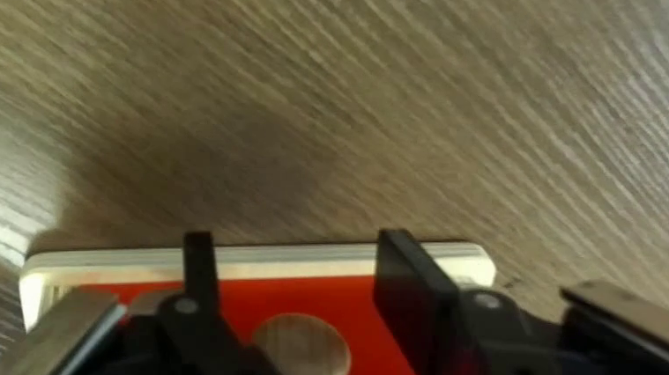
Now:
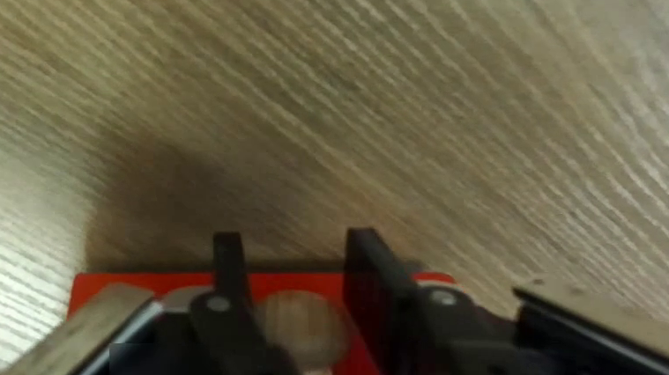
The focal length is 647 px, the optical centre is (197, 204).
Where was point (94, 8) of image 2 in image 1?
out of view
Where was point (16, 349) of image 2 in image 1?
[15, 228]
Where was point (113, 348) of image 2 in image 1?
on the gripper
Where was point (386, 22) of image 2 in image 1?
out of view
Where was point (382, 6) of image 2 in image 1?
out of view
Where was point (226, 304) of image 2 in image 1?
on the gripper
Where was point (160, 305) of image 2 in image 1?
on the gripper
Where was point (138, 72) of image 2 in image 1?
out of view
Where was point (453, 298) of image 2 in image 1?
on the gripper
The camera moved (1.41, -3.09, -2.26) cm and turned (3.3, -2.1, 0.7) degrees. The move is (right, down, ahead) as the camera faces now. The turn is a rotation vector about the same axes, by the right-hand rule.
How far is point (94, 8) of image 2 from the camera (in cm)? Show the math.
In image 1: out of view, so can't triangulate
Depth by eye ≈ 16.7 cm
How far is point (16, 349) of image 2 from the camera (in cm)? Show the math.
In image 1: (15, 228)
Lens distortion: small
With the camera's turn undone = (15, 228) rotated by (-3.3, 2.1, -0.7) degrees = (40, 267)
Disparity in y = 267 - 349 = -82 px
Pixels from centre = 267 - 204 = 63 px
Depth = (focal length * move down - pixels from centre * move ahead) / disparity = (647 * (-3.09) - 63 * (-2.26)) / (-82) = (-1999.23 - (-142.38)) / (-82) = -1856.85 / (-82) = 22.6 cm
